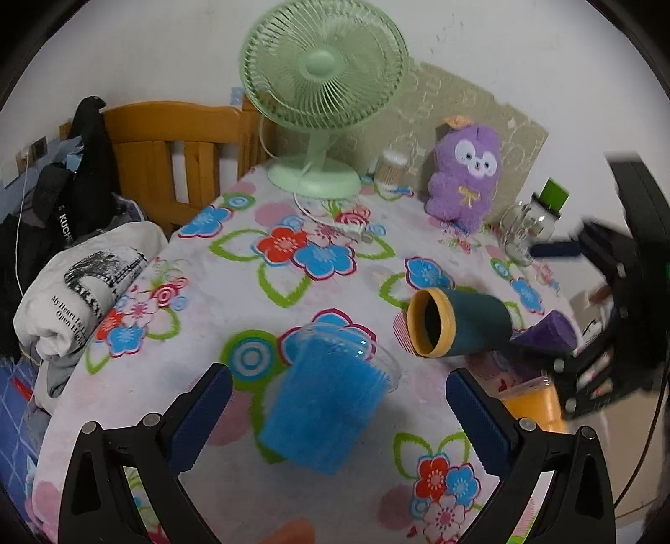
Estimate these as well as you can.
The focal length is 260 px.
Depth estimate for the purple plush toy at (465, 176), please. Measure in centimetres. The depth is 38.2 centimetres.
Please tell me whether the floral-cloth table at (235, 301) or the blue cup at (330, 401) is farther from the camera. The floral-cloth table sits farther back.
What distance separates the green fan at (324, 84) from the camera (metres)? Depth: 0.234 metres.
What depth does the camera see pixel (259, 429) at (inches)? Depth: 6.2 inches.
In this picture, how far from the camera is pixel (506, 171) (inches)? Looks like 16.8 inches.
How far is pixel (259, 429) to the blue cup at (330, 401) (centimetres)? It's about 7.1 centimetres.
